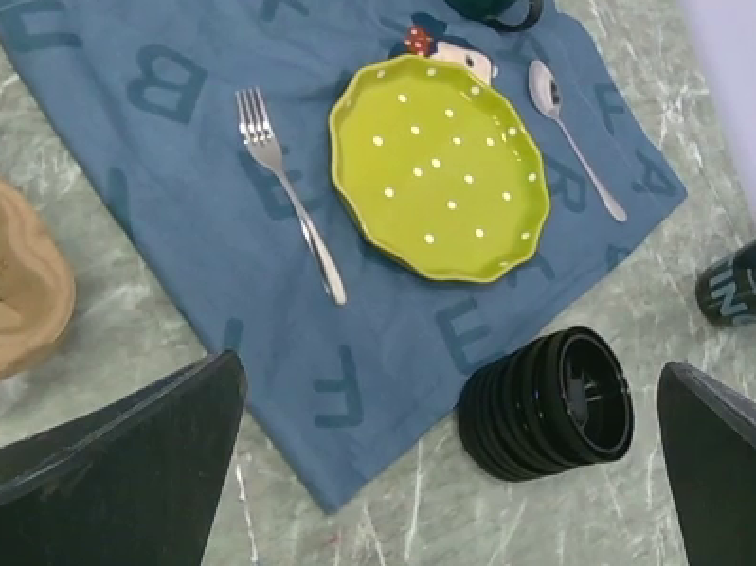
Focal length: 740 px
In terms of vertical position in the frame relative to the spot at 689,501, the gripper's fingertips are further up.
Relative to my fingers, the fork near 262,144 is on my left.
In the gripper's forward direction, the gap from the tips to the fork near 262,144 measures 0.331 m.
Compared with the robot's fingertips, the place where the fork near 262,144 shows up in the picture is higher.
